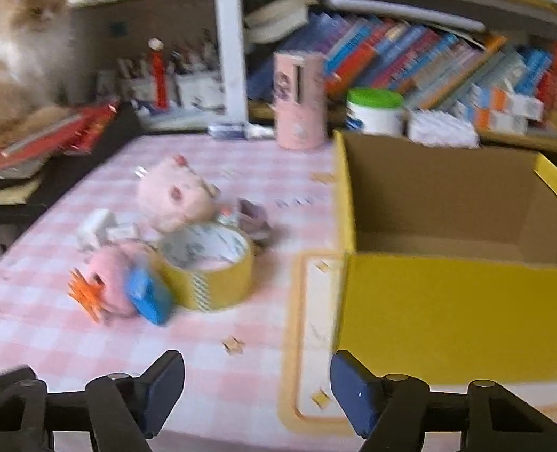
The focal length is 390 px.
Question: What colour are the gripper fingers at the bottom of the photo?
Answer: The gripper fingers are black.

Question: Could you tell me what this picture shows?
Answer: A robot's grippers reach over a patterned tablecloth holding a large open box, a roll of tape and a small pile of other items, with a row of books behind.

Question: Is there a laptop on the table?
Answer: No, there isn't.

Question: Compute the norm of the vector from the yellow box near (x=471, y=305) to pixel (x=13, y=41). A rough figure will do.
Answer: 79 cm

